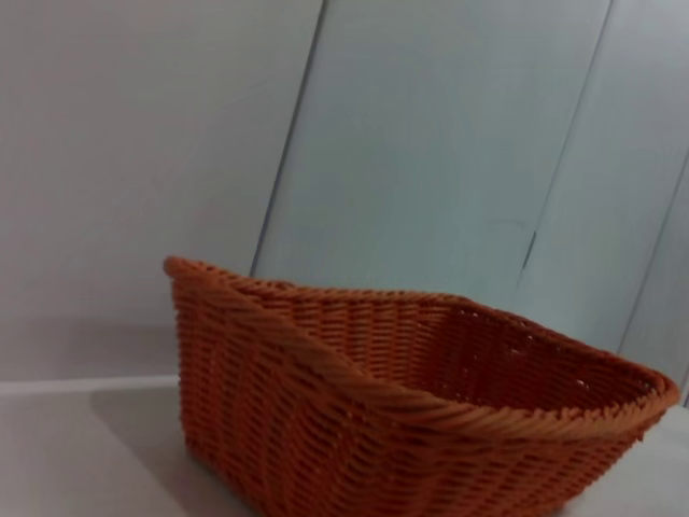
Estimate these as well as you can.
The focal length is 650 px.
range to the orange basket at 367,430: 28.7 centimeters
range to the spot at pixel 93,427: 40.6 centimeters
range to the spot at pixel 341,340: 48.5 centimeters
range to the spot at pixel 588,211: 76.1 centimeters
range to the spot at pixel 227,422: 36.3 centimeters
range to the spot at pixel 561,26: 63.3 centimeters
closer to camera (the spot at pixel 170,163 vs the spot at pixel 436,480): the spot at pixel 436,480
